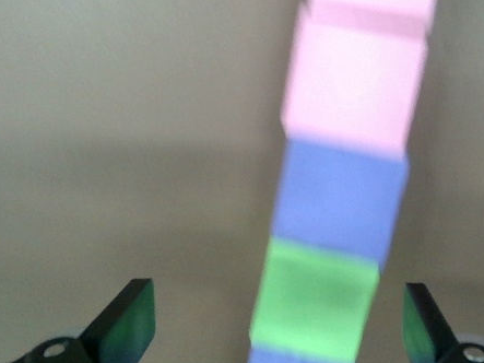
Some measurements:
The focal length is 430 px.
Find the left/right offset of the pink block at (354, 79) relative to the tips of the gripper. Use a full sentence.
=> Laterally, the pink block at (354, 79) lies away from the gripper tips by 33 mm right.
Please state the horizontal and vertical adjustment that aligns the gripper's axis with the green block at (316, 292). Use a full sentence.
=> The sideways and vertical offset from the gripper's axis to the green block at (316, 292) is 16 mm right and 21 mm down.
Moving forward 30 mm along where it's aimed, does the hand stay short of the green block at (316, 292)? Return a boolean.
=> True
